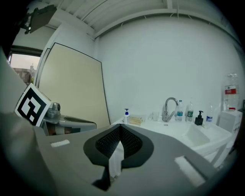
Compared with the surface at [99, 116], the surface at [110, 46] is farther from the lens by 158mm.
Compared with the surface at [124, 144], the dispenser @ [126, 116] is farther from the lens by 436mm.
Compared with the surface at [166, 101], the surface at [142, 112] is farther from the lens by 180mm.
Compared with the surface at [166, 105], the surface at [115, 117] is farther from the lens by 349mm.
The vector from the dispenser @ [126, 116] to the surface at [142, 112] has a length of 296mm.
distance from the surface at [166, 101] to the surface at [115, 117] is roughly 714mm
